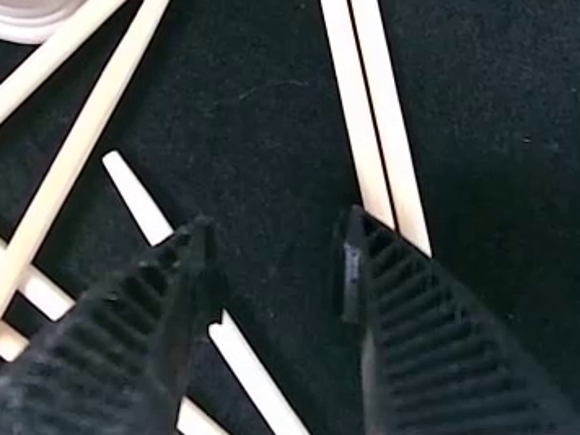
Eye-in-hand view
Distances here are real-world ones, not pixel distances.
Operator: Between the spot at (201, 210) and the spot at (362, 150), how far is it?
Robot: ~3.8 cm
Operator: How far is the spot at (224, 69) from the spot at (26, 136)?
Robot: ~4.7 cm
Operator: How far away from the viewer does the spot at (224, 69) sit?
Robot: ~16.5 cm
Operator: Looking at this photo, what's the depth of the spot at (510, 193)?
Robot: ~16.6 cm
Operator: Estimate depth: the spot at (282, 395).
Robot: ~16.4 cm
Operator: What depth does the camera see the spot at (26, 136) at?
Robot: ~16.4 cm
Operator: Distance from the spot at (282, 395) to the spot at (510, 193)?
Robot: ~6.7 cm
